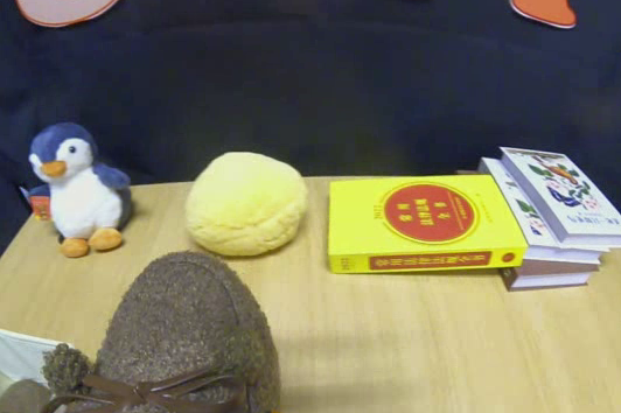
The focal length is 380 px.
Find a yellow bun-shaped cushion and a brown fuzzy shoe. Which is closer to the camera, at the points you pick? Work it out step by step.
Yellow bun-shaped cushion: at (245, 201), depth: about 46.8 cm
Brown fuzzy shoe: at (157, 407), depth: about 11.6 cm
Compare the depths: 11.6 < 46.8
Closer: brown fuzzy shoe
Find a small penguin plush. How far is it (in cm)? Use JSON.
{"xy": [89, 186], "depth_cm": 52.7}
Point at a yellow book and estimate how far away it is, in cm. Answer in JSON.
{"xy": [411, 224], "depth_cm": 47.0}
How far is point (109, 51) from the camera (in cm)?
58.2
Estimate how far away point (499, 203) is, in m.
0.453
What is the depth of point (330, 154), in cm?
68.1
